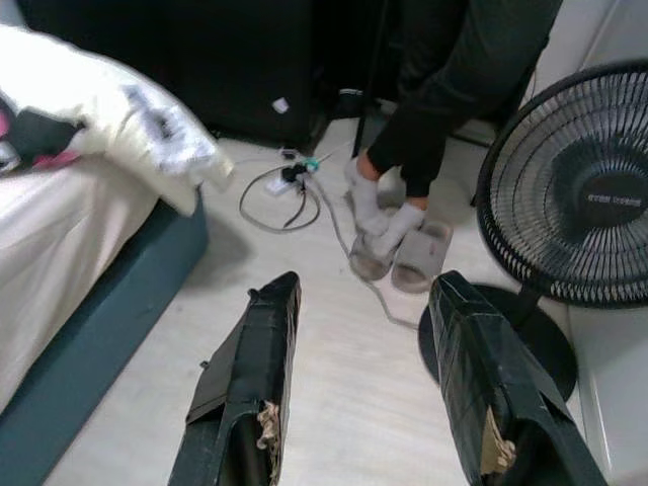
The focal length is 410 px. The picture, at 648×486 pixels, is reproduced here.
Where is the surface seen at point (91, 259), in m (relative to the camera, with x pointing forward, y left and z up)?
(0.618, 0.348, -0.032)

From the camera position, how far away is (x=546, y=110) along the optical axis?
1.691 feet

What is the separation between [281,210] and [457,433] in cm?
108.9

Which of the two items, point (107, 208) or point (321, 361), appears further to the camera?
point (321, 361)

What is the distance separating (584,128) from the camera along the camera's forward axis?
0.511 metres

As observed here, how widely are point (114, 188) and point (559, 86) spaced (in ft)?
2.063

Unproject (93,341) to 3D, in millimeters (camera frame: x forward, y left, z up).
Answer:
(678, 378, -170)

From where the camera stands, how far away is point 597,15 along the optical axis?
45.41 inches

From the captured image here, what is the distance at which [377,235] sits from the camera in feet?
3.426

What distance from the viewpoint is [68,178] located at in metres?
0.559

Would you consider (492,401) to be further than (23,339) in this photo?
No

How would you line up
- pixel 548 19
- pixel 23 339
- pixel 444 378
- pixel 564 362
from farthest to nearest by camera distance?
pixel 564 362 → pixel 548 19 → pixel 23 339 → pixel 444 378

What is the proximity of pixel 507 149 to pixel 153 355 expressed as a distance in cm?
75.4

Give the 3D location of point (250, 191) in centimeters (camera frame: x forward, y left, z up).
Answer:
(120.6, 21.3, 13.5)

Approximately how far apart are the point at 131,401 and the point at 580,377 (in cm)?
88.3

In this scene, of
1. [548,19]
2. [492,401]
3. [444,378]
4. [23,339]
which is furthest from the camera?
[548,19]

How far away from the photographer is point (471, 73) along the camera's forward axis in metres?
0.723

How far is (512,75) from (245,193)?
0.755 m

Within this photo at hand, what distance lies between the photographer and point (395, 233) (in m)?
1.042

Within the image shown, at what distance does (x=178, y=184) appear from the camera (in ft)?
2.183

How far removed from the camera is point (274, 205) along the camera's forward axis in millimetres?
1174

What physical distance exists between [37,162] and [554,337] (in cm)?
98.9
